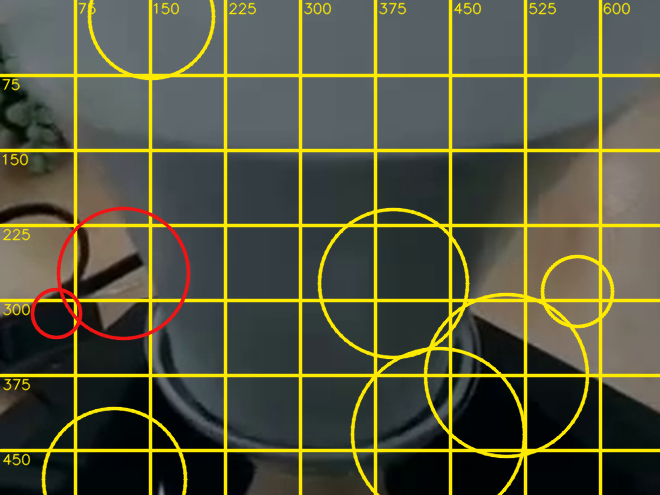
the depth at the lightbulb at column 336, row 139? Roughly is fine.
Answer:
~2 inches
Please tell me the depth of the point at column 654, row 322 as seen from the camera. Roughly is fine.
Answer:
~8 inches
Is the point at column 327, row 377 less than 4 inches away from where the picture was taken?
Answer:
yep
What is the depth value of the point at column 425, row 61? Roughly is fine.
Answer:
~2 inches
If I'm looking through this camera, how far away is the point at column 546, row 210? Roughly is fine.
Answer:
~10 inches
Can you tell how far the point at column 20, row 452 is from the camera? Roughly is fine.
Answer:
~2 inches
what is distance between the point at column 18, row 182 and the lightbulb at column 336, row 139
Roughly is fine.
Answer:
~12 inches
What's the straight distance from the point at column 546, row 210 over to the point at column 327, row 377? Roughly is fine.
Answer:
~8 inches
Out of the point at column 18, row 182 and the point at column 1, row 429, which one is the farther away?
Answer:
the point at column 18, row 182
